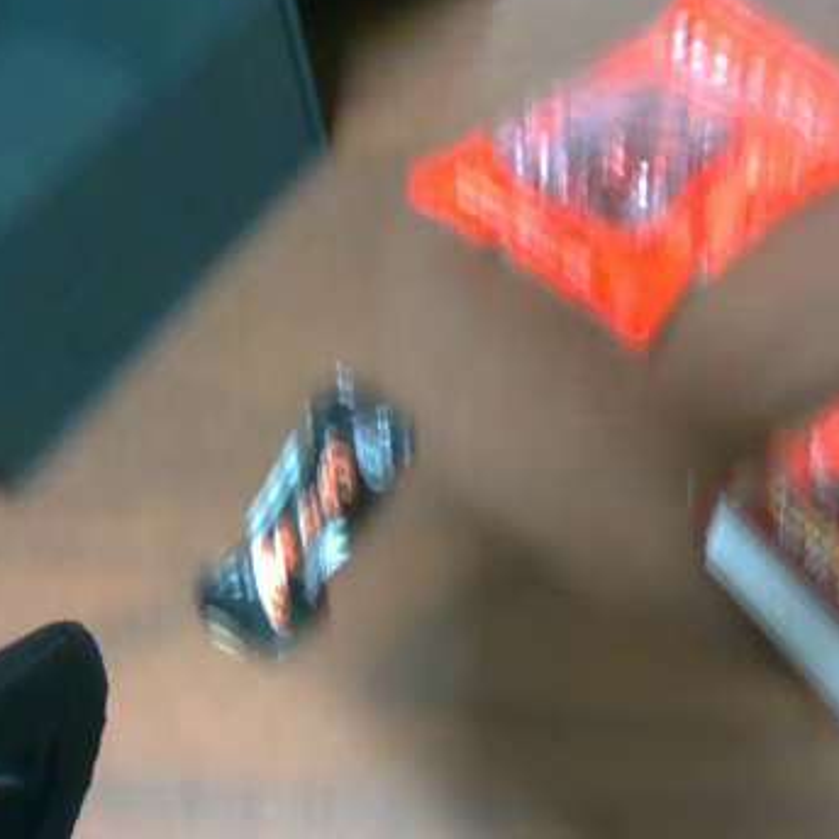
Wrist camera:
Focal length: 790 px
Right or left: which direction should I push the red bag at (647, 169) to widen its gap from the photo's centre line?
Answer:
Right
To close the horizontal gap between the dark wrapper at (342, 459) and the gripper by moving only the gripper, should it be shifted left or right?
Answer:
Left
